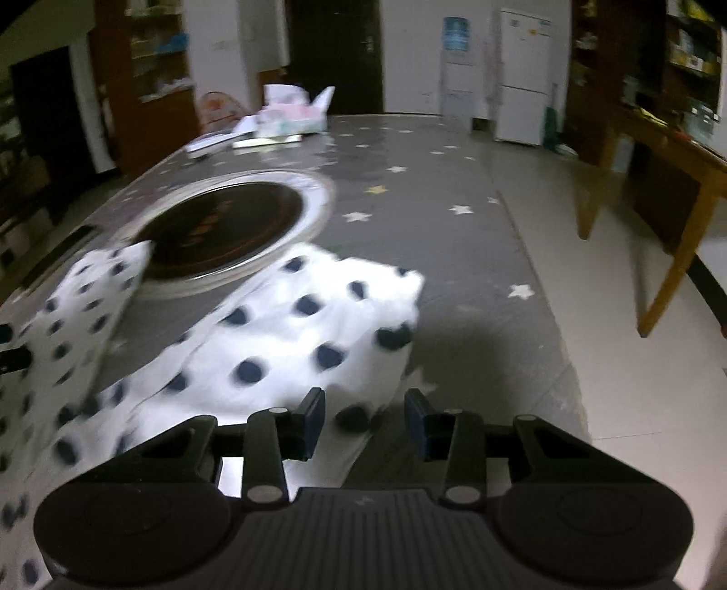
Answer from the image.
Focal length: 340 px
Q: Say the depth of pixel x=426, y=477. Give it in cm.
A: about 15.1 centimeters
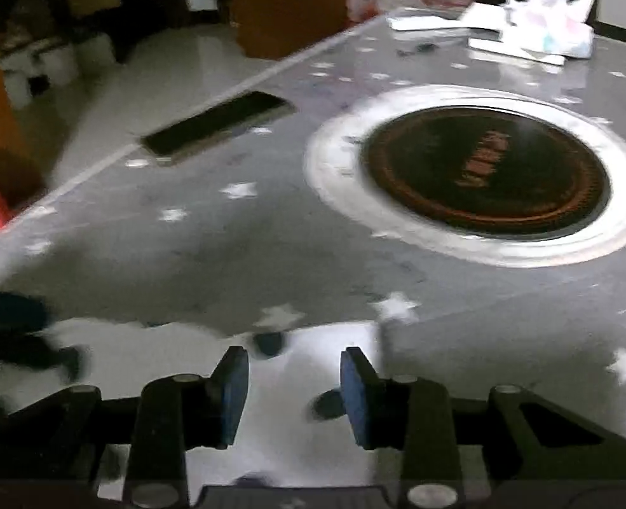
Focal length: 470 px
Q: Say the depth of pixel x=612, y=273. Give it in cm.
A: about 27.6 centimeters
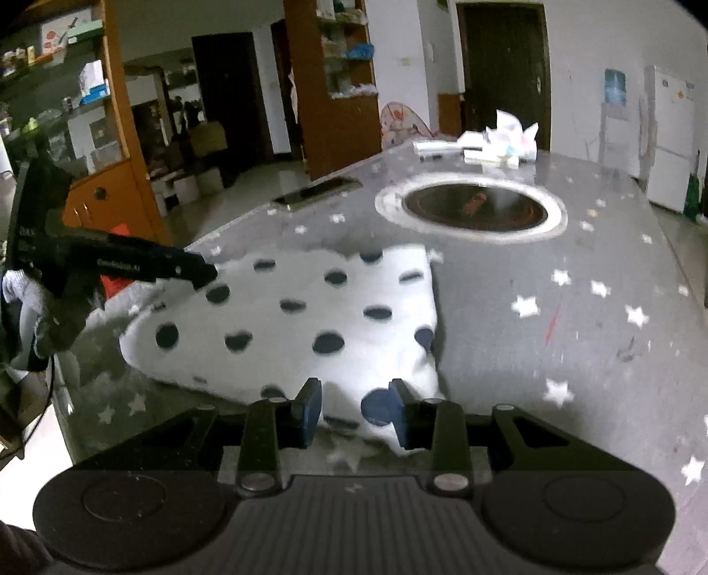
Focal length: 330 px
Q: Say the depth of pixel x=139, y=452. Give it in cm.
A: about 5.7 centimeters
